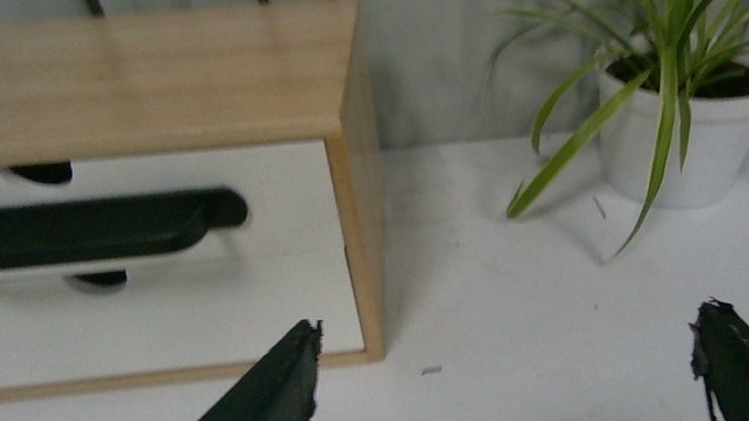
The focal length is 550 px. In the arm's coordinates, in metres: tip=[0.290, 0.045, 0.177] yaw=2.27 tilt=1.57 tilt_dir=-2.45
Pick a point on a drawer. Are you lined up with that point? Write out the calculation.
Drawer: at (274, 174)
Where the gripper would land if it went straight down: below the picture
Offset right in the picture ≈ -0.109 m
Offset up in the picture ≈ 0.211 m
Picture right, in the arm's axes = (cos(yaw), sin(yaw)) = (cos(2.27), sin(2.27)) = (-0.644, 0.765)
Picture up, in the arm's axes = (-sin(yaw), cos(yaw)) = (-0.765, -0.644)
Move = offset right × picture right + offset up × picture up = -0.109 × (-0.644, 0.765) + 0.211 × (-0.765, -0.644) = (-0.091, -0.219) m
New position = tip + move = (0.290, 0.045) + (-0.091, -0.219) = (0.199, -0.174) m
Length of the move = √((-0.091)² + (-0.219)²) = 0.237 m
Lined up (within 0.02 m)? 0.237 ≥ 0.02, so no
